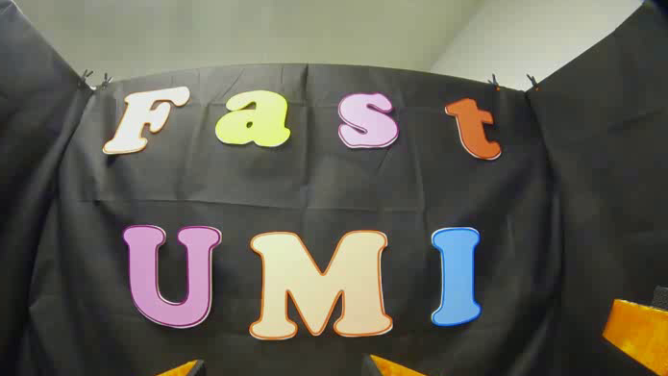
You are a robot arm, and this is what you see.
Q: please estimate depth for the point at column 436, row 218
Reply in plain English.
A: Depth: 80.0 cm.
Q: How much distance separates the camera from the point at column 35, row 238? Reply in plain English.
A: 60.2 cm, roughly.
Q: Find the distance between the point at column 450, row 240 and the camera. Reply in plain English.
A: It's 77.0 cm away.
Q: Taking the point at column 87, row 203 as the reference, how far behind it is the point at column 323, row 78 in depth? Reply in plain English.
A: By about 25.0 cm.
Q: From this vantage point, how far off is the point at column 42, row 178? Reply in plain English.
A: That's 64.7 cm.
